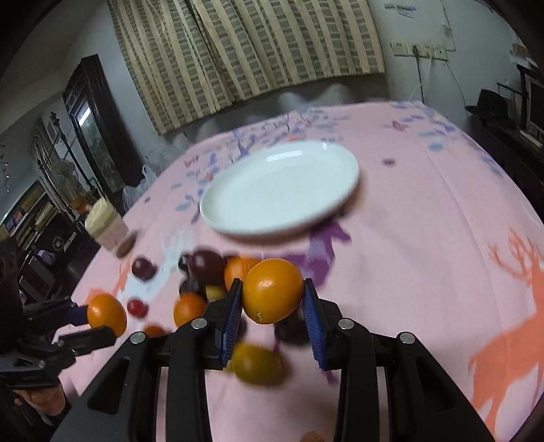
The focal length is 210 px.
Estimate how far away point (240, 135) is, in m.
0.64
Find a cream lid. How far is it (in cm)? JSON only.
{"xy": [102, 212], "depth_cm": 31.5}
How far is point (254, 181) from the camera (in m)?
0.38
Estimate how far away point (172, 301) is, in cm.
24.2
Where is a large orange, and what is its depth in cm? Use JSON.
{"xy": [272, 287], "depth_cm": 10.3}
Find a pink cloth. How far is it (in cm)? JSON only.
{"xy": [422, 254], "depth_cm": 17.4}
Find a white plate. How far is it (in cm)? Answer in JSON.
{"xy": [286, 187], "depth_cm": 33.3}
